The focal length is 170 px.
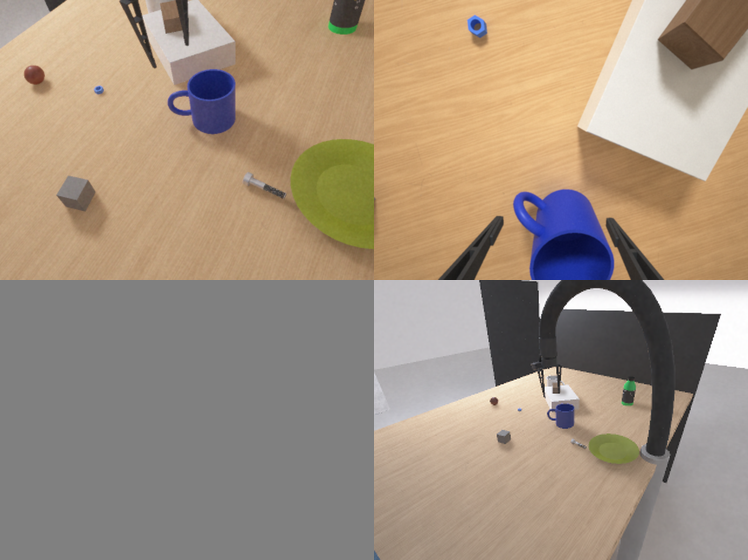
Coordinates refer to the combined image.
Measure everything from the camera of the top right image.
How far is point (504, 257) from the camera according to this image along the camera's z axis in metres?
0.23

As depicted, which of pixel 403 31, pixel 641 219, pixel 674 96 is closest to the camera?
pixel 674 96

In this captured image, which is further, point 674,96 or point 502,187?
point 502,187

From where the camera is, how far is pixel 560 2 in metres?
0.18

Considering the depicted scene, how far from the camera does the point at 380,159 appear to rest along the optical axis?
0.20 meters

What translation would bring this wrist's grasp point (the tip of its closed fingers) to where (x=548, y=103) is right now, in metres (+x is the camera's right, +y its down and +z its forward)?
(-0.012, -0.093, 0.093)

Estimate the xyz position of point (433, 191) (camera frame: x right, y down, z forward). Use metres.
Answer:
(-0.156, 0.063, 0.210)

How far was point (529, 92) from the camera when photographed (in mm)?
198

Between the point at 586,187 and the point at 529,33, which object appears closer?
the point at 529,33

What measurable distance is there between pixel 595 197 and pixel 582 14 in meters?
0.22

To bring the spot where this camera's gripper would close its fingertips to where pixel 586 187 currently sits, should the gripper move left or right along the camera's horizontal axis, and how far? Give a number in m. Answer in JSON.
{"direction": "right", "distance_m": 0.036}

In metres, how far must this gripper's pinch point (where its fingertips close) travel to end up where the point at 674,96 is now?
0.15

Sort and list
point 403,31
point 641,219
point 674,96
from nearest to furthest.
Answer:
point 674,96 < point 403,31 < point 641,219

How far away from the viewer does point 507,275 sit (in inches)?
9.31

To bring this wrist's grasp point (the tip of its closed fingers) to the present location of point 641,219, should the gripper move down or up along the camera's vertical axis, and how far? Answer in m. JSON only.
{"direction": "down", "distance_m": 0.057}

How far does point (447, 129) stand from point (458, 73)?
0.214ft

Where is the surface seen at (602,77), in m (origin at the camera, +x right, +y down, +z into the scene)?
(0.043, -0.065, 0.179)

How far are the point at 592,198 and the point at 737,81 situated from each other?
0.620ft

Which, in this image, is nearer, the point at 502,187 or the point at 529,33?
the point at 529,33

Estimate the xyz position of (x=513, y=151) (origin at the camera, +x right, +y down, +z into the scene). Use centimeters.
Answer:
(-5.8, 1.4, 20.8)

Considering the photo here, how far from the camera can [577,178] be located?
0.719 feet

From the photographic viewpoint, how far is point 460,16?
181 millimetres

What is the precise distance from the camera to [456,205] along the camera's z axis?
0.21 m

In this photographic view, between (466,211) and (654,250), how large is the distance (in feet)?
0.86

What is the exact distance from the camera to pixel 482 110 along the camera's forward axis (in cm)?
19.8

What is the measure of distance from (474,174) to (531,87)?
0.413 ft

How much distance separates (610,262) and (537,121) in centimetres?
15.8
